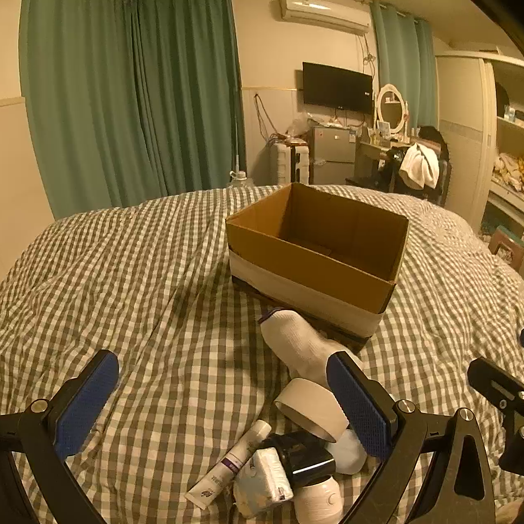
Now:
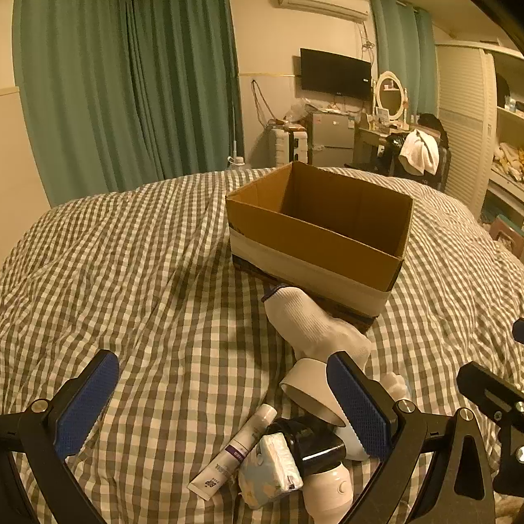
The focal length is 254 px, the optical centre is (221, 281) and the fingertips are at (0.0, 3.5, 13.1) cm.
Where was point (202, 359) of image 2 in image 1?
[201, 377]
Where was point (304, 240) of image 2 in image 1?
[300, 265]
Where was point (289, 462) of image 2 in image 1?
[280, 474]
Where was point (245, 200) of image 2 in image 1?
[244, 224]
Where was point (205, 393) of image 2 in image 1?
[203, 409]
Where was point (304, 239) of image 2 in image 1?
[299, 263]
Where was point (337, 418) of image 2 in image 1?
[328, 434]
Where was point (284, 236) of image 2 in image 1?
[280, 260]
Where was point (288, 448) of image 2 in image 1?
[279, 461]
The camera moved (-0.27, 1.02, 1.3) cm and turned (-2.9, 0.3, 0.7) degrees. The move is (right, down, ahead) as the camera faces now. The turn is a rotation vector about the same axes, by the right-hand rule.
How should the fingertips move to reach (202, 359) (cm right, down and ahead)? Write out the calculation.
Match in image 1: (201, 377)
Lens distortion: small
Corrected for the turn = (201, 377) rotated by (2.9, -0.3, -0.7) degrees = (201, 363)
Disparity in y = 363 − 359 = 4 px, too small to triangulate
Estimated depth ≈ 24.8 cm
Right of the camera ≈ -1.9 cm
Down from the camera ≈ 7.9 cm
From the fingertips = (right, down, depth) − fingertips = (-1.9, 7.9, 24.8) − (0.0, 3.5, 13.1) = (-1.9, 4.4, 11.7) cm
Is that point where the fingertips would close? no
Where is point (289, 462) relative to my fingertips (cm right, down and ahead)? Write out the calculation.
Match in image 1: (280, 474)
Lens distortion: noticeable, but triangulation still works here
Corrected for the turn = (280, 474) rotated by (2.9, -0.3, -0.7) degrees = (279, 454)
Disparity in x = 279 − 289 = -10 px
Pixels from centre = 279 − 221 = 58 px
Depth = (focal length × move right − pixels from centre × move ahead) ÷ disparity = (254 × (-0.27) − 58 × 1.3) ÷ (-10) = (-68.58 − 75.4) ÷ (-10) = -143.98 ÷ (-10) = 14.4 cm
Right of the camera ≈ 4.9 cm
Down from the camera ≈ 13.1 cm
From the fingertips = (right, down, depth) − fingertips = (4.9, 13.1, 14.4) − (0.0, 3.5, 13.1) = (4.9, 9.6, 1.3) cm
Is that point where the fingertips would close? no
